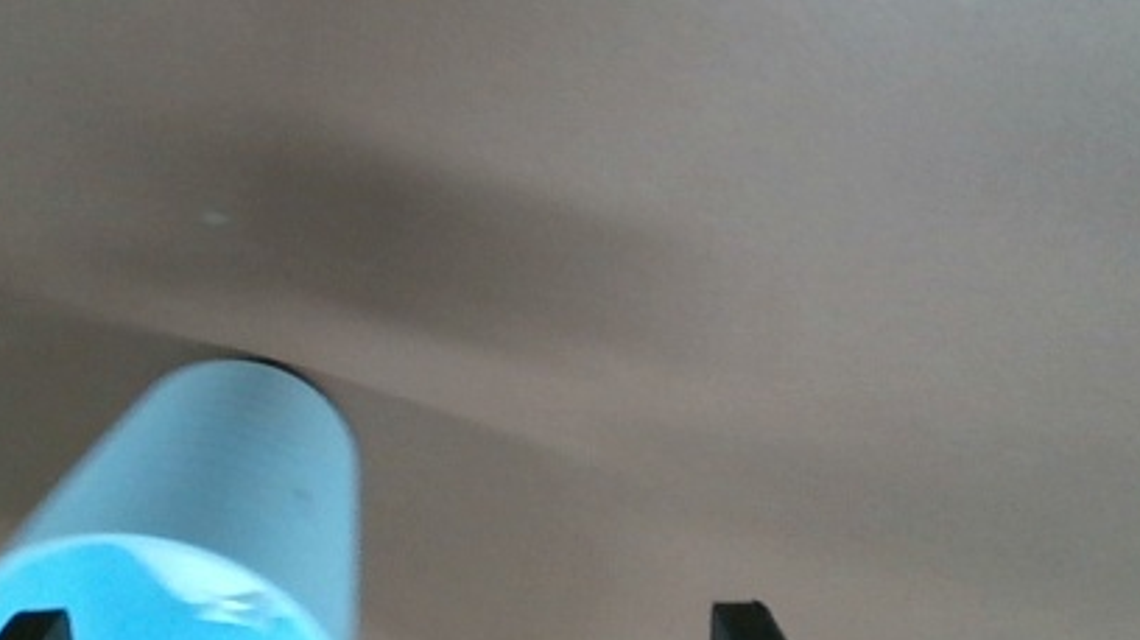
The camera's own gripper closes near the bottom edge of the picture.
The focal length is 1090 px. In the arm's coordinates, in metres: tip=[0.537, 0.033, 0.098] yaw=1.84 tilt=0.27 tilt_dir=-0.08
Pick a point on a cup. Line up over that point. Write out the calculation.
Cup: pixel (196, 549)
Going straight down, the gripper lands at: (456, 328)
Gap right in the image ≈ -0.039 m
Gap up in the image ≈ -0.005 m
Image right, in the arm's axes = (cos(yaw), sin(yaw)) = (cos(1.84), sin(1.84)) = (-0.266, 0.964)
Image up, in the arm's axes = (-sin(yaw), cos(yaw)) = (-0.964, -0.266)
Move = gap right · image right + gap up · image up = -0.039 · (-0.266, 0.964) + (-0.005) · (-0.964, -0.266) = (0.015, -0.036) m
New position = tip + move = (0.537, 0.033) + (0.015, -0.036) = (0.552, -0.003) m
Length of the move = √(0.015² + (-0.036)²) = 0.039 m
Lined up before the move (within 0.02 m)? 0.039 ≥ 0.02, so no
